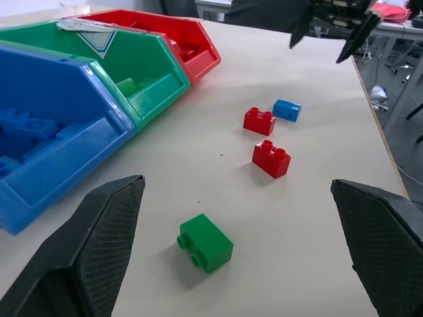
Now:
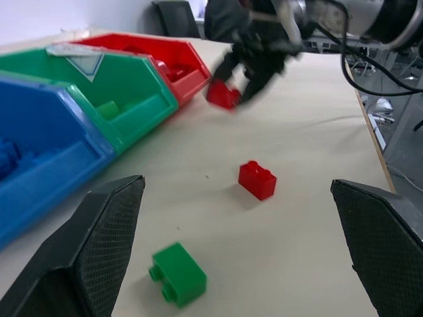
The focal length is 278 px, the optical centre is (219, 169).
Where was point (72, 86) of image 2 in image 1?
[93, 62]
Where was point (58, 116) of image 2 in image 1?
[80, 91]
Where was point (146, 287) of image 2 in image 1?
[175, 254]
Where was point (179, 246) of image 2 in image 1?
[204, 217]
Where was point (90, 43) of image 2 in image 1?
[98, 18]
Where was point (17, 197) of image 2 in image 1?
[51, 167]
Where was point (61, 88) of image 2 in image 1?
[84, 63]
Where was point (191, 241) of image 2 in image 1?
[212, 214]
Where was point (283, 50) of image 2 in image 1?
moved
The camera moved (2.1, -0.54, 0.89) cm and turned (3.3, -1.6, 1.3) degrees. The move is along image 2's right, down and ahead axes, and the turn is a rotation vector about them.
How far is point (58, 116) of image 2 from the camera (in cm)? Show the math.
In image 1: (80, 91)
Lens distortion: small
With the camera's turn undone = (80, 91) rotated by (-3.3, 1.6, -1.3) degrees = (90, 112)
Parallax in x = 90 - 58 = 32 px
Pixels from centre = 90 - 219 = -129 px
Depth = (focal length × move right - pixels from centre × move ahead) / parallax = (278 × 2.1 - (-129) × 0.89) / 32 = (583.8 - (-114.81)) / 32 = 698.61 / 32 = 21.8 cm
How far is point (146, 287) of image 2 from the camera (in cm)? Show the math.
In image 1: (175, 254)
Lens distortion: small
With the camera's turn undone = (175, 254) rotated by (-3.3, 1.6, -1.3) degrees = (184, 272)
Parallax in x = 184 - 146 = 38 px
Pixels from centre = 184 - 219 = -35 px
Depth = (focal length × move right - pixels from centre × move ahead) / parallax = (278 × 2.1 - (-35) × 0.89) / 38 = (583.8 - (-31.15)) / 38 = 614.95 / 38 = 16.2 cm
